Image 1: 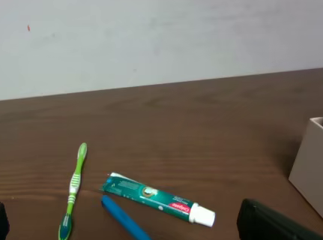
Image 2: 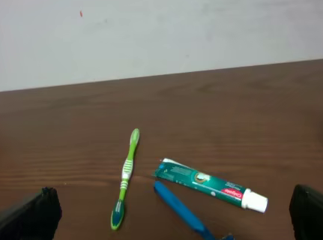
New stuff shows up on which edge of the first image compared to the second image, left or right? right
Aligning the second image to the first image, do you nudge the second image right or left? left
